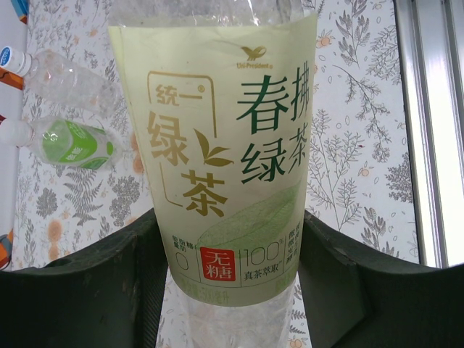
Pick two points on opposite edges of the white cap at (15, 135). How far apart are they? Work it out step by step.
Physical size ≈ 3.1 cm
Endpoints: (14, 145), (18, 120)
Apparent size = √((18 - 14)² + (145 - 120)²) = 25 px
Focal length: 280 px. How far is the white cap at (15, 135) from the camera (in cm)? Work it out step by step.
Depth = focal length · physical size / apparent size = 280 · 3.1 / 25 = 34.7 cm
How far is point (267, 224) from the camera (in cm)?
8.9
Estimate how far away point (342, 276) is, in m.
0.081
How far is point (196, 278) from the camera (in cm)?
10.6
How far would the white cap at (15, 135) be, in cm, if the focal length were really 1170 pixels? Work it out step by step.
Depth = focal length · physical size / apparent size = 1170 · 3.1 / 25 = 145.1 cm
